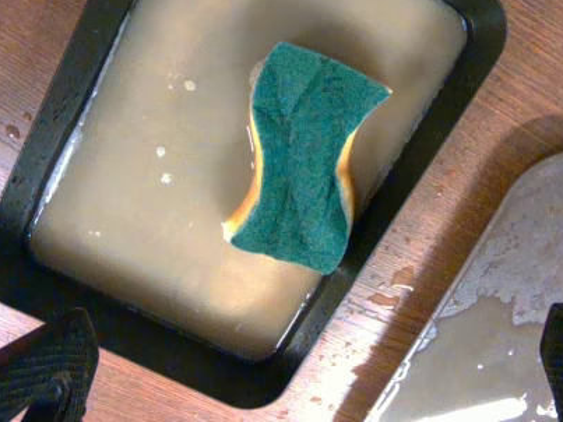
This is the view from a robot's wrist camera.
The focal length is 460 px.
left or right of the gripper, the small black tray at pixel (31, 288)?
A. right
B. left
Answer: B
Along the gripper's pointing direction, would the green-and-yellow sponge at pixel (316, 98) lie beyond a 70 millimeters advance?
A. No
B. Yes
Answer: B
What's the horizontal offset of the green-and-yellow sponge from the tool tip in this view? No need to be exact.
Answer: Left: 3 millimeters
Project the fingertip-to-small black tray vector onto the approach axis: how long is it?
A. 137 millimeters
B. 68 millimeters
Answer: A
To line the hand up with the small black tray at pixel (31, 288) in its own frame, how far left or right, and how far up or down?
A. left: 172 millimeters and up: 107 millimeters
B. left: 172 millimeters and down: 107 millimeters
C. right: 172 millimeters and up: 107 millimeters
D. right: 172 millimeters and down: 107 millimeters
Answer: B
